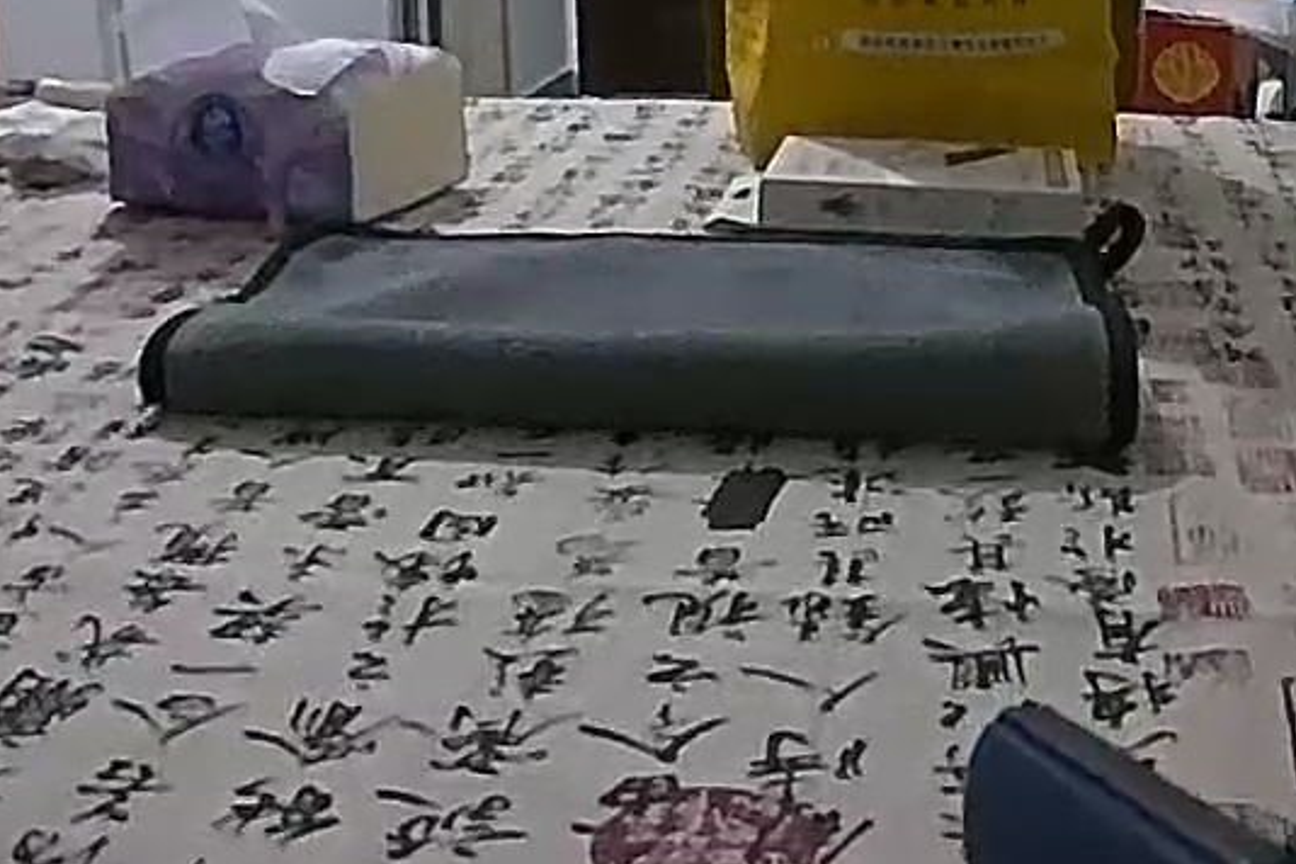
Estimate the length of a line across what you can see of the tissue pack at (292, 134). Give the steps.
Actual span ≈ 16.3 cm
Endpoints: (108, 134), (464, 134)
Apparent span = 464 - 108 = 356 px
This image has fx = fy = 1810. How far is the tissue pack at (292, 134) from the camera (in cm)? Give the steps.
Depth = focal length × actual span / apparent span = 1810 × 16.3 / 356 = 82.9 cm
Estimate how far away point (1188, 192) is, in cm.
77.3
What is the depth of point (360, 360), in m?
0.537
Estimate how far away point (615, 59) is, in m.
5.259
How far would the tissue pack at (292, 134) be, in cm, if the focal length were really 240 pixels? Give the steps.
Depth = focal length × actual span / apparent span = 240 × 16.3 / 356 = 11.0 cm
